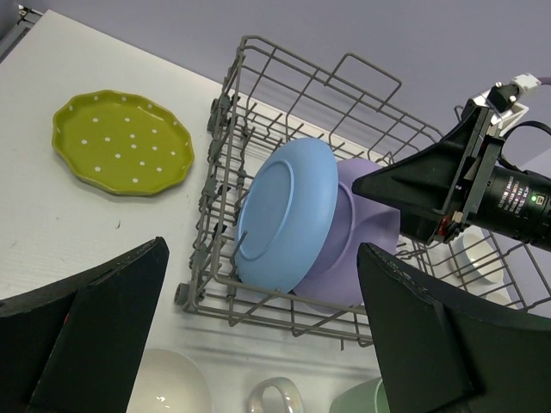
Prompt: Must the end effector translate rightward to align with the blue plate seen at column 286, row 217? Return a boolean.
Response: true

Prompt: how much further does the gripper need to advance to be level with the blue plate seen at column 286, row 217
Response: approx. 12.9cm

